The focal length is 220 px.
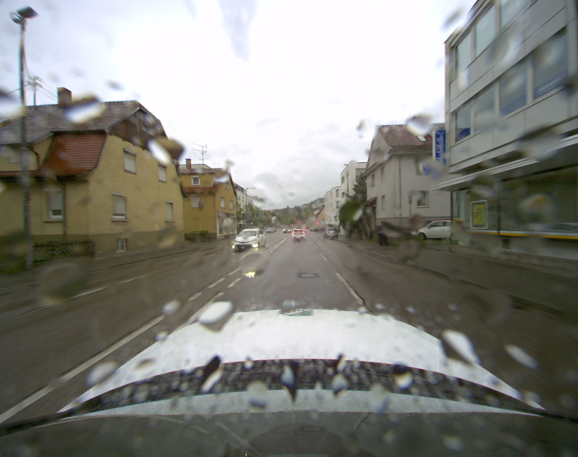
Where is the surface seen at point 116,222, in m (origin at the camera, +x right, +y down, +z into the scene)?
(-10.84, -0.29, 13.26)

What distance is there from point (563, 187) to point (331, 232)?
2383cm

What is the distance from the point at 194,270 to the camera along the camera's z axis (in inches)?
327

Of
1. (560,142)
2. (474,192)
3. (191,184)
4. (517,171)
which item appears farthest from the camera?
(191,184)

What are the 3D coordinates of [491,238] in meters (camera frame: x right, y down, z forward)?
(8.64, 0.48, 9.41)

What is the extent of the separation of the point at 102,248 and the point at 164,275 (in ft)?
26.0

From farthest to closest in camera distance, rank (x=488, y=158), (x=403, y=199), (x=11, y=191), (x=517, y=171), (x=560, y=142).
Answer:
(x=403, y=199)
(x=11, y=191)
(x=488, y=158)
(x=517, y=171)
(x=560, y=142)

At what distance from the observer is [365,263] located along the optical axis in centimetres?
921

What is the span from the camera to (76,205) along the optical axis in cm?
1163

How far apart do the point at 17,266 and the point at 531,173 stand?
63.1 feet

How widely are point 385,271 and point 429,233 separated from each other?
11.7m

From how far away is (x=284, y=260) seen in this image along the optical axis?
10332 millimetres

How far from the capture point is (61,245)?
9905 mm

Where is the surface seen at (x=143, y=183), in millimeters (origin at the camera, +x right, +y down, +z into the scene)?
(-10742, -3079, 15527)

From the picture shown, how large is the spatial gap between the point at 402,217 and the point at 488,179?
1019 cm

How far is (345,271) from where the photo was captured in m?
7.53

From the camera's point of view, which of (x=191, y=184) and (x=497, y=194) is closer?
(x=497, y=194)

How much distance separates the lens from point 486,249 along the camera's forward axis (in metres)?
9.14

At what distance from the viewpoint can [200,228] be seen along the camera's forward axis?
28837 millimetres

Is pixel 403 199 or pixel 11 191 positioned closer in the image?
pixel 11 191

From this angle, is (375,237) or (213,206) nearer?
(375,237)

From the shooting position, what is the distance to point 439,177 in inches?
732

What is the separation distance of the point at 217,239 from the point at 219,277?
23.1m
